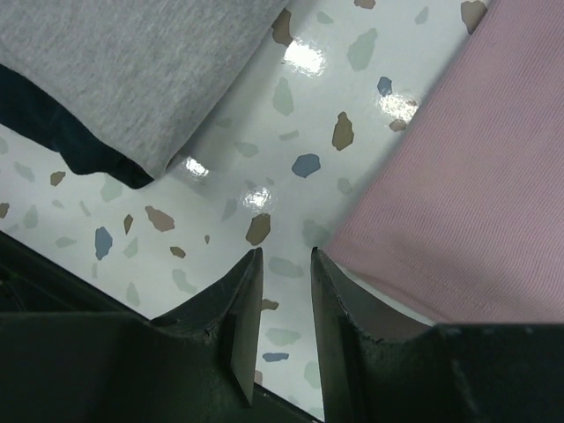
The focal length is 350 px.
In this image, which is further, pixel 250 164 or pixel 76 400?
pixel 250 164

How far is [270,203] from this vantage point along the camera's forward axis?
19.6 centimetres

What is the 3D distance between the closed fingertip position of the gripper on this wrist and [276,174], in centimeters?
6.0

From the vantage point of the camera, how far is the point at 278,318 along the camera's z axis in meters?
0.208

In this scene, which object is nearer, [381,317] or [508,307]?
[381,317]

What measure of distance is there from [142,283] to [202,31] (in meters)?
0.151

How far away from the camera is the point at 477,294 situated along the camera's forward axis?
18.7cm

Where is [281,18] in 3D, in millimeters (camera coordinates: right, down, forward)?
(-4, -103, 178)

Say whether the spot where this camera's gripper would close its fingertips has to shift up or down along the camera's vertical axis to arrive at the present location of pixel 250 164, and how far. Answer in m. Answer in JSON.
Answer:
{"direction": "up", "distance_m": 0.047}

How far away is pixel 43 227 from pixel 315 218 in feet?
0.582

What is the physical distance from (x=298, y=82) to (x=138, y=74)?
7.8cm

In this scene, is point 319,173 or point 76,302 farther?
point 76,302

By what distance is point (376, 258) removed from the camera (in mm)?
193

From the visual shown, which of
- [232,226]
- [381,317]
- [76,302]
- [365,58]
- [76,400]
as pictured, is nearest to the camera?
[76,400]

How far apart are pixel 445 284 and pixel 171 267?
16.0 cm

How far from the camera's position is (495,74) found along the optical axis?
167 millimetres

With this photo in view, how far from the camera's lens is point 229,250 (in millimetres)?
205

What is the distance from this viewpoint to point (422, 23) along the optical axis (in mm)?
168

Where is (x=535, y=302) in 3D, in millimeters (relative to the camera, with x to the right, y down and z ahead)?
(131, 46, 182)

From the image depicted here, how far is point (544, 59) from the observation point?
0.534 ft

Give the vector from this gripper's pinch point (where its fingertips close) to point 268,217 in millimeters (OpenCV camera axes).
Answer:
(-10, -18, 49)

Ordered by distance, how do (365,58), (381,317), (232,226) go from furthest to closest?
(232,226) > (365,58) > (381,317)

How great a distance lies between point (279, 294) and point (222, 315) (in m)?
0.130

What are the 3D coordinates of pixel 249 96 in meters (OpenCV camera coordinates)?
(-0.021, -0.065, 0.188)

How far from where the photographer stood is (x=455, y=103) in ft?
0.565

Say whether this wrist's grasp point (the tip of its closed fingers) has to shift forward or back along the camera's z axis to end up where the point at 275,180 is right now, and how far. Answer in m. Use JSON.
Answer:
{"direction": "forward", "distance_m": 0.044}

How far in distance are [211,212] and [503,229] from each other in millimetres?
159
